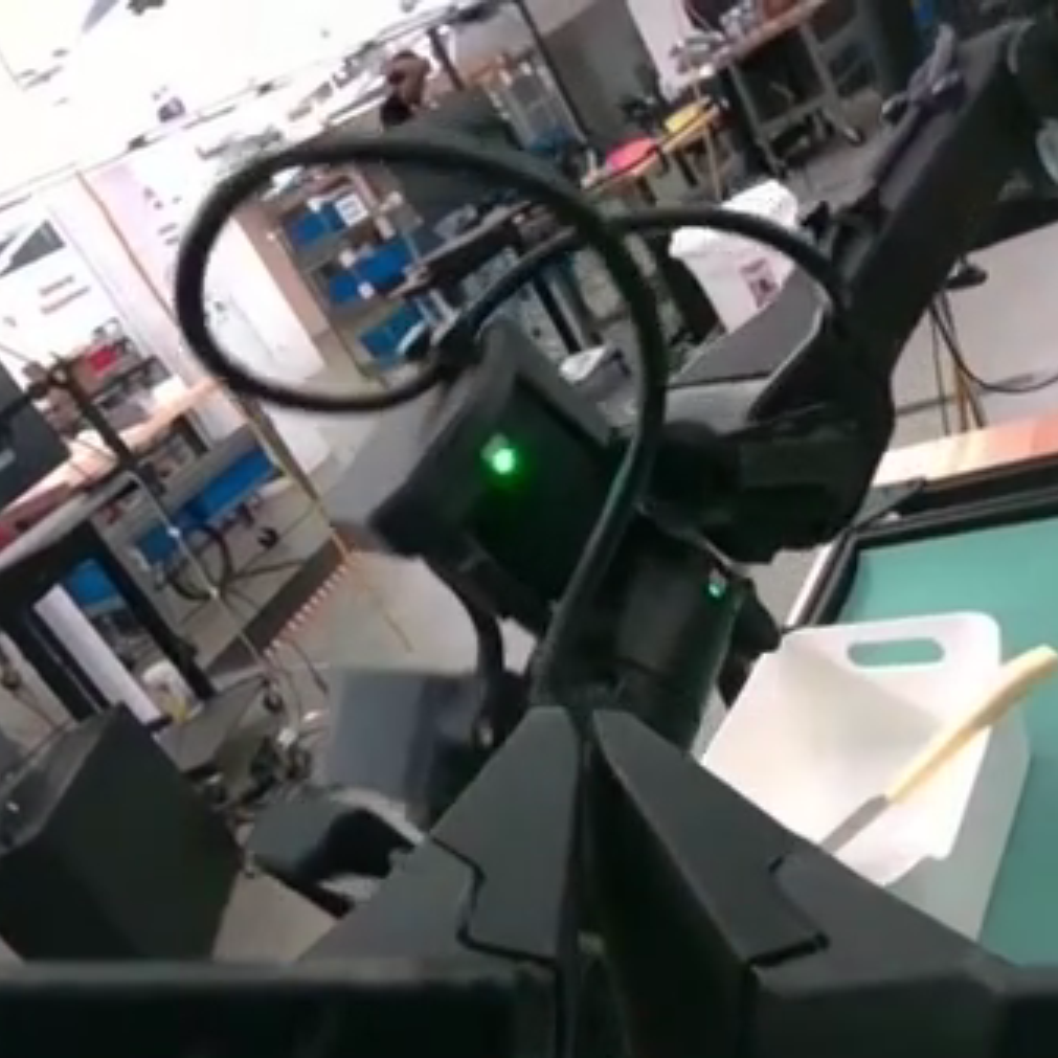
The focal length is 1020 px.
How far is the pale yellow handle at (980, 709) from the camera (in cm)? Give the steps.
Physical size ~ 10.5 cm
Edge pixels: (885, 792), (1049, 651)
Size in pixels = sqrt((1049 - 885)**2 + (792 - 651)**2) = 216 px
Depth = focal length * physical size / size in pixels = 1020 * 10.5 / 216 = 49.6 cm
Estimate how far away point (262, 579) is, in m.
4.70
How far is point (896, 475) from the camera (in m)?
0.88
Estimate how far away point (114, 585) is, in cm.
344.2
